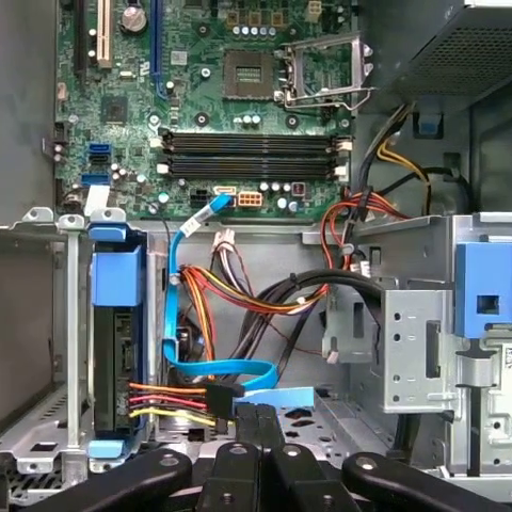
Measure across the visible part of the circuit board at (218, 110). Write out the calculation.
True size: about 24.0 cm
Edge pixels: (57, 110), (347, 110)
Size in the image = 347 - 57 = 290 px
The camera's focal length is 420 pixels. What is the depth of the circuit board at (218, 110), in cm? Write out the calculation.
Depth = focal length * true size / size in the image = 420 * 24.0 / 290 = 34.8 cm
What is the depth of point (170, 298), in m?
0.289
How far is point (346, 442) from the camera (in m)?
0.259
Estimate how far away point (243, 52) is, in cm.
34.8
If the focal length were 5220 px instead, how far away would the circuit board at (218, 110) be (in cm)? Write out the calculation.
Depth = focal length * true size / size in the image = 5220 * 24.0 / 290 = 432.0 cm
